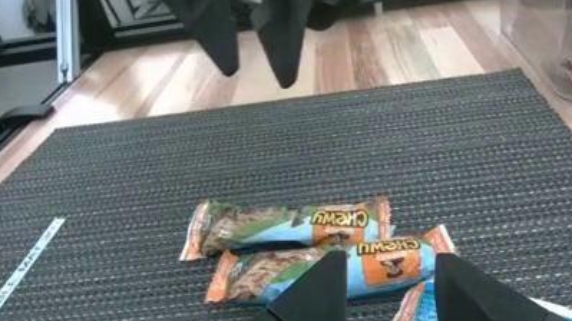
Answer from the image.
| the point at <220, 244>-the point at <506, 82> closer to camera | point at <220, 244> |
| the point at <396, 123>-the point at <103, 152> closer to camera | point at <396, 123> |
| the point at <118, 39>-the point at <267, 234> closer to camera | point at <267, 234> |
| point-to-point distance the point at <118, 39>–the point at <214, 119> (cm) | 36.0 |
